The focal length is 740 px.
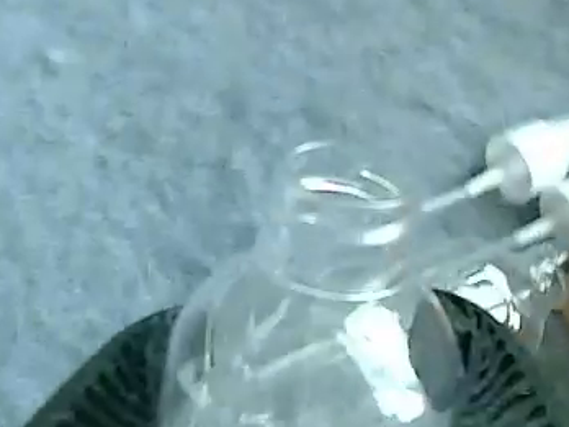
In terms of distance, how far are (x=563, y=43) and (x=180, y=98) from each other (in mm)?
147

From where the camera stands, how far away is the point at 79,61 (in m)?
0.249

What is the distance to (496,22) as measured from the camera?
0.902 feet

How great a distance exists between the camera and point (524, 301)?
19.9cm

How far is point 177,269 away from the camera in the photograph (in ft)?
0.726

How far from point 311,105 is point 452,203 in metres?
0.058

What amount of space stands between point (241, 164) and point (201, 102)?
0.027 m

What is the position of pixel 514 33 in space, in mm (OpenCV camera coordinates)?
(88, -69, 273)

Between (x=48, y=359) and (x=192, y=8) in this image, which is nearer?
(x=48, y=359)

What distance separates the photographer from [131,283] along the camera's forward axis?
0.218 meters

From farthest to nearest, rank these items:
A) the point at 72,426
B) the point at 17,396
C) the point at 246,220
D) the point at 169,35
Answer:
the point at 169,35
the point at 246,220
the point at 17,396
the point at 72,426

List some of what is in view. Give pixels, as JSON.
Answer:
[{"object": "clear bottle", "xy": [321, 272]}]

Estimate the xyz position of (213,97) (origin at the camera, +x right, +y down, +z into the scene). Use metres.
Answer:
(-0.024, -0.039, 0.248)

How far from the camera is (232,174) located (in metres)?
0.237

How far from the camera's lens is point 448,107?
0.256 meters

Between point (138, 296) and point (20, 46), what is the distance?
0.096 meters

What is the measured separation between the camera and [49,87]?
24.3cm

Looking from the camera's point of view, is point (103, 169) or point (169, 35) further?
point (169, 35)
